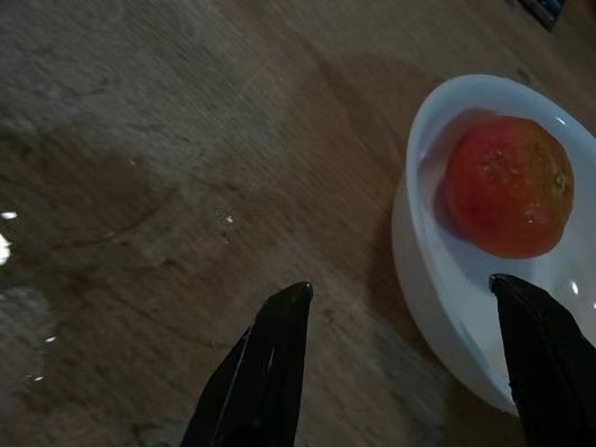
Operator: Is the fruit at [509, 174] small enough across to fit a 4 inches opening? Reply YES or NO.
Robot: YES.
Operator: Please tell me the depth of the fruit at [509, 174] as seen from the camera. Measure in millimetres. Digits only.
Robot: 180
